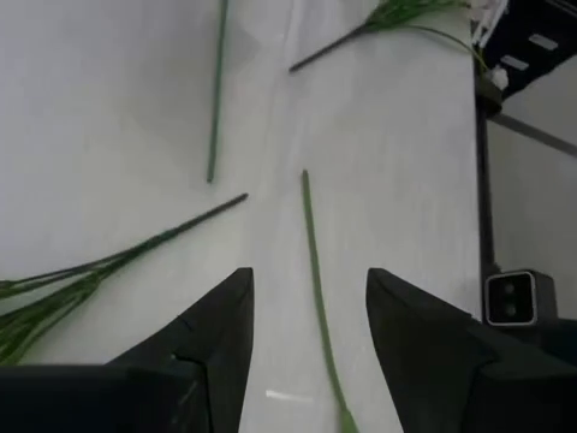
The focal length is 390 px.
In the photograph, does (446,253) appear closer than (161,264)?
No

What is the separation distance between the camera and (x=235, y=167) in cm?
30.3

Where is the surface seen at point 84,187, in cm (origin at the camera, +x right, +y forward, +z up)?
(-13.8, 25.8, 2.0)

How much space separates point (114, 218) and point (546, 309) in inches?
13.09

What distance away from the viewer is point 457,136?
40.5 cm

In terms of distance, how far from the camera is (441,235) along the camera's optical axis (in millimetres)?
356

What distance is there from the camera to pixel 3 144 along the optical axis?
248 mm

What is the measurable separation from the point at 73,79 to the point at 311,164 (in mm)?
192

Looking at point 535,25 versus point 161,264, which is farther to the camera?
point 535,25

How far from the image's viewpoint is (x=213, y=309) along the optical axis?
0.251 ft

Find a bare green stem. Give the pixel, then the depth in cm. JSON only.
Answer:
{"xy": [317, 289], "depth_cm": 29.7}

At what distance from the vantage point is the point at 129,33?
0.306 meters

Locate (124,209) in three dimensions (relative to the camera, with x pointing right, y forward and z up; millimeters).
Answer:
(-113, 263, 5)

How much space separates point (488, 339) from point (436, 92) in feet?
1.307

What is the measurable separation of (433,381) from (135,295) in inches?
8.69

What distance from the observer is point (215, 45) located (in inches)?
13.06

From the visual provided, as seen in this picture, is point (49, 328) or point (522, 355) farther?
point (49, 328)

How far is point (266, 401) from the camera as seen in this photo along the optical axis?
25.9 centimetres
